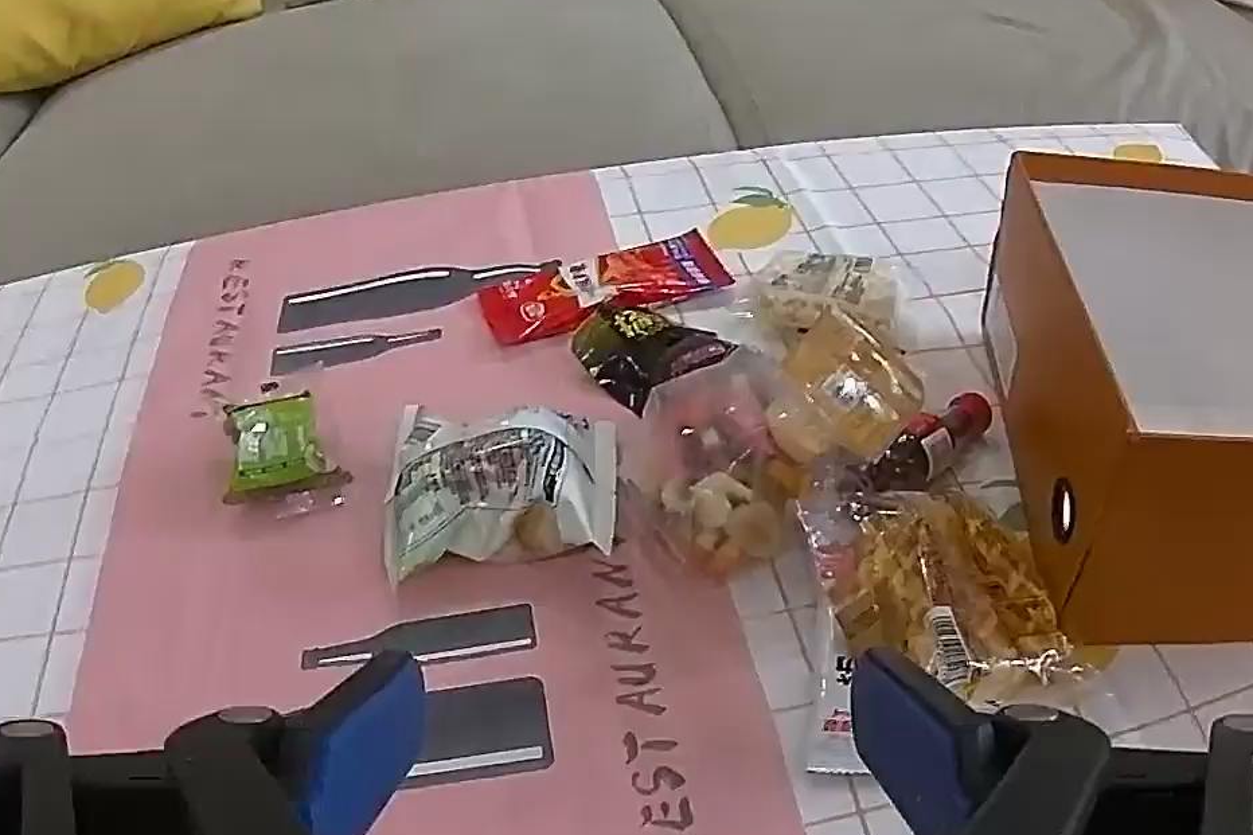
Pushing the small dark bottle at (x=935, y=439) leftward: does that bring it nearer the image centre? yes
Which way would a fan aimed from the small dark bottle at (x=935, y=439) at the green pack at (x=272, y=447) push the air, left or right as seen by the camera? left
